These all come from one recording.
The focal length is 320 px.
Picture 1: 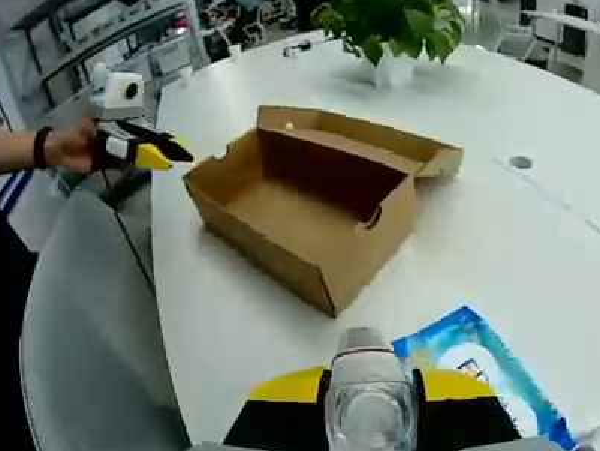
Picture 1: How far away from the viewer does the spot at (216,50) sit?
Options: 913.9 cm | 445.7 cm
445.7 cm
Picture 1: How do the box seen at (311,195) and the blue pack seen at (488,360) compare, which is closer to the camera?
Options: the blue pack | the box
the blue pack
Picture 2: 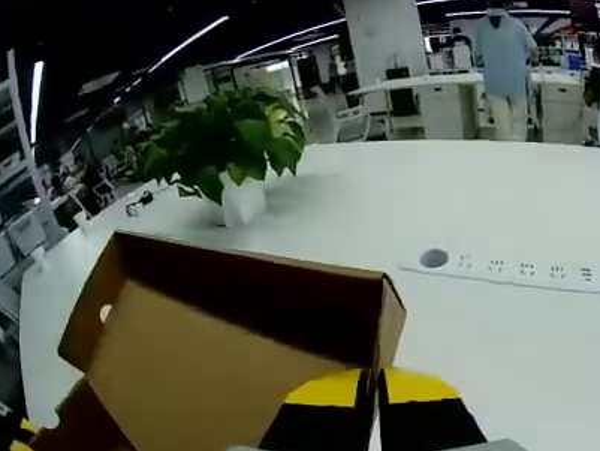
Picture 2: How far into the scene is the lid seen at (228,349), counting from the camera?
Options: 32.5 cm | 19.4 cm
19.4 cm
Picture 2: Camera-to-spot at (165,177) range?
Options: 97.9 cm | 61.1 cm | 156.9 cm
61.1 cm
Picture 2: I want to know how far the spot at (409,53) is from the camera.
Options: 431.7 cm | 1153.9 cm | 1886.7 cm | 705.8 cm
431.7 cm
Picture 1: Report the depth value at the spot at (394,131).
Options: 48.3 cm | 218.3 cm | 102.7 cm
48.3 cm
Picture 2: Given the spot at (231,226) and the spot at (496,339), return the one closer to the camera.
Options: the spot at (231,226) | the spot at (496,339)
the spot at (496,339)
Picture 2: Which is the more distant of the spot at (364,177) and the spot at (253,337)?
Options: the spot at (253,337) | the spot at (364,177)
the spot at (364,177)
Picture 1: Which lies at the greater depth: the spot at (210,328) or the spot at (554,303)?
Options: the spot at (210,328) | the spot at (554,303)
the spot at (210,328)
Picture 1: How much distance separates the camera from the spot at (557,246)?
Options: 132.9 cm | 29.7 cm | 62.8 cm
29.7 cm
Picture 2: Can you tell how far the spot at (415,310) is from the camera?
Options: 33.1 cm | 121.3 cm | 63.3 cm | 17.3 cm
33.1 cm
